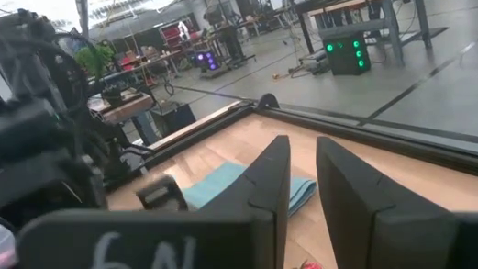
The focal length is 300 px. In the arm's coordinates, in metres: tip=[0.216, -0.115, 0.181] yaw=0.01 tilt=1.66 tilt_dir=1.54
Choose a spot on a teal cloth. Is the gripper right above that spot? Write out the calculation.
Teal cloth: pixel (202, 192)
Spot straight below the gripper: below the picture
Error right in the picture ≈ -0.204 m
Error up in the picture ≈ 0.334 m
Picture right, in the arm's axes = (cos(yaw), sin(yaw)) = (cos(0.01), sin(0.01)) = (1.000, 0.010)
Picture up, in the arm's axes = (-sin(yaw), cos(yaw)) = (-0.010, 1.000)
Move = error right · picture right + error up · picture up = -0.204 · (1.000, 0.010) + 0.334 · (-0.010, 1.000) = (-0.207, 0.332) m
New position = tip + move = (0.216, -0.115) + (-0.207, 0.332) = (0.009, 0.217) m
Distance to move = √((-0.207)² + 0.332²) = 0.391 m
Lined up (within 0.02 m)? 0.391 ≥ 0.02, so no
